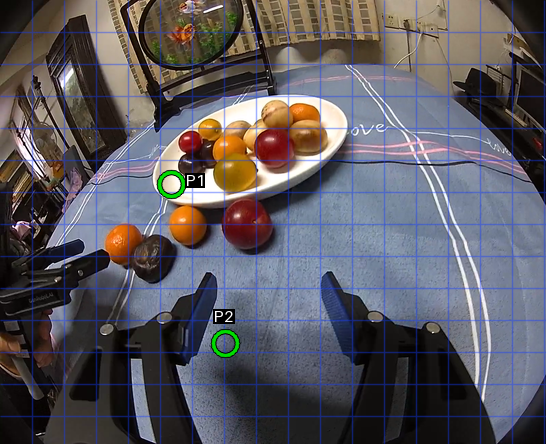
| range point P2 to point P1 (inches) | 7.7 |
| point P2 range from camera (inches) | 4.8 |
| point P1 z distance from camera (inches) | 9.3 |
